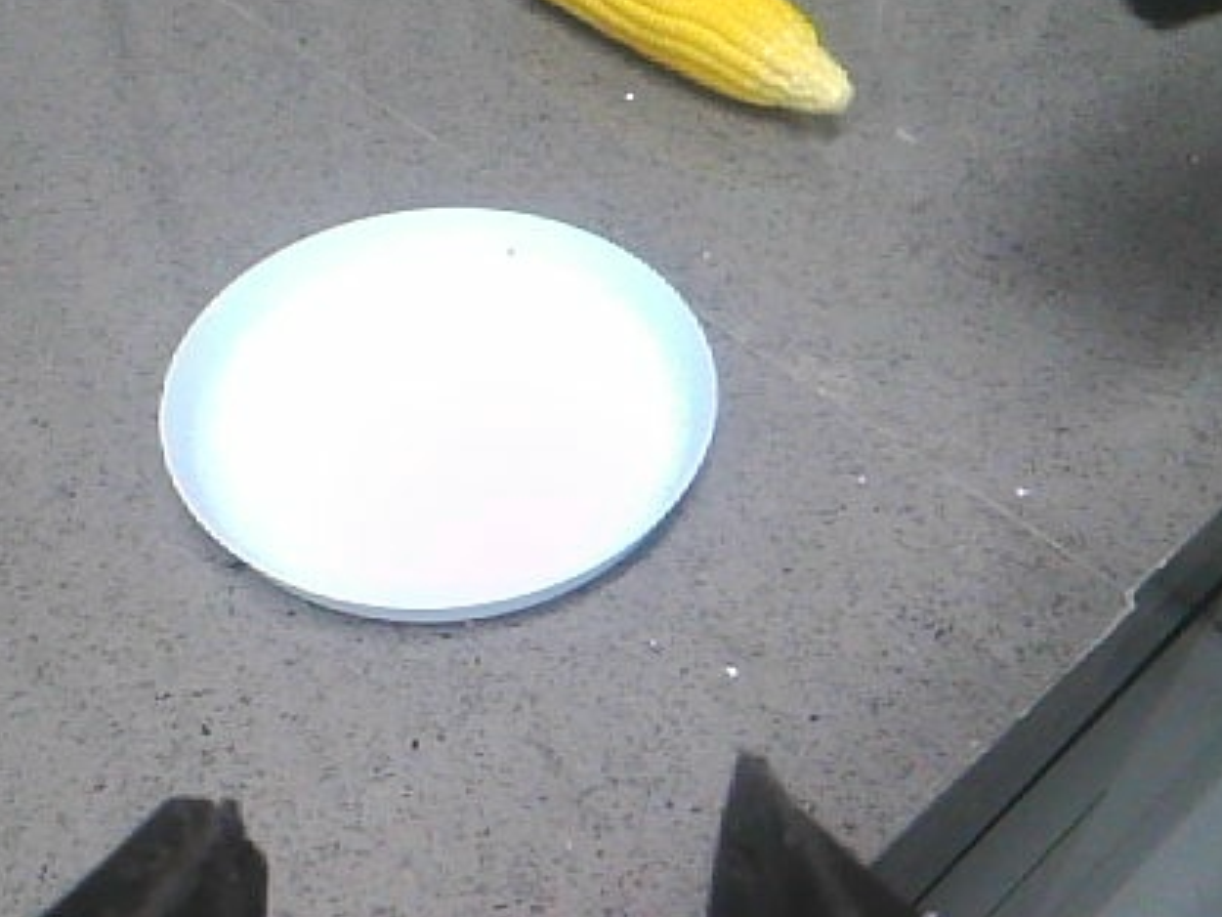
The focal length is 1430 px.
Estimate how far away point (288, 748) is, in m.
0.413
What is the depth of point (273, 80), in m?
0.626
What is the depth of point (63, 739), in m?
0.419
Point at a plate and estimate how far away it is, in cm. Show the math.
Location: (435, 411)
Edges: (162, 414), (713, 414)
Apparent size = 713 - 162 = 551 px
True size ≈ 18.0 cm
Depth = focal length * true size / apparent size = 1430 * 18.0 / 551 = 46.7 cm
